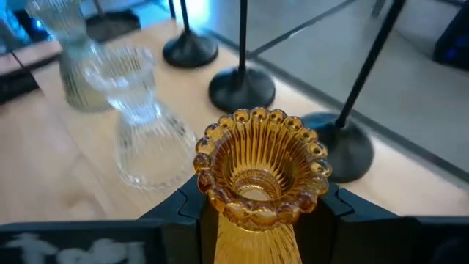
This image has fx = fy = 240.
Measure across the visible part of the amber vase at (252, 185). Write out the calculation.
Physical size: about 3.9 cm
Edges: (198, 185), (327, 185)
Apparent size = 327 - 198 = 129 px
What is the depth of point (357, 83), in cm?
15.3
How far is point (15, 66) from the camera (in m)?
0.53
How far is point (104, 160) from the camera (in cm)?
19.8
